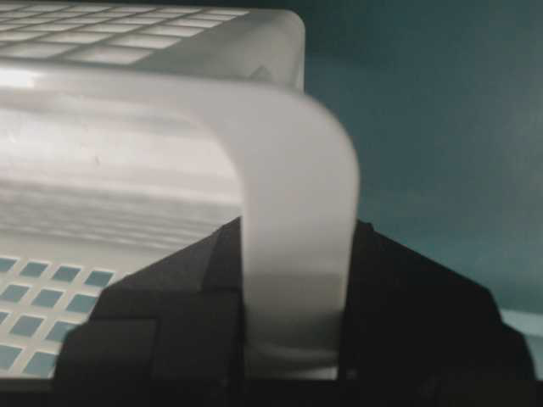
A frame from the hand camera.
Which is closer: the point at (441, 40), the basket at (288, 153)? the basket at (288, 153)
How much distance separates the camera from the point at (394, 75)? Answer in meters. approx. 0.198 m
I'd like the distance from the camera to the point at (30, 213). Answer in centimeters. approx. 24.3 cm
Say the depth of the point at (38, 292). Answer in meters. approx. 0.226 m
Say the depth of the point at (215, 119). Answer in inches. approx. 3.3 in
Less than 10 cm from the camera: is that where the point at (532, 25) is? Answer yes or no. no
